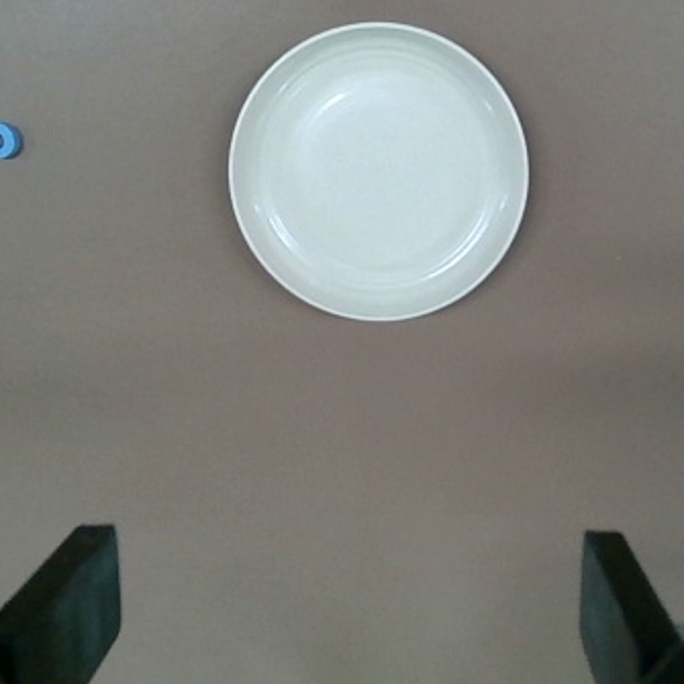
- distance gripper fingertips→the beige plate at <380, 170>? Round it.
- From the end effector fingertips to the beige plate at <380, 170> it is 40 cm.
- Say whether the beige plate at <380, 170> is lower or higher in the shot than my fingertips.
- In the shot, the beige plate at <380, 170> appears higher than the fingertips.
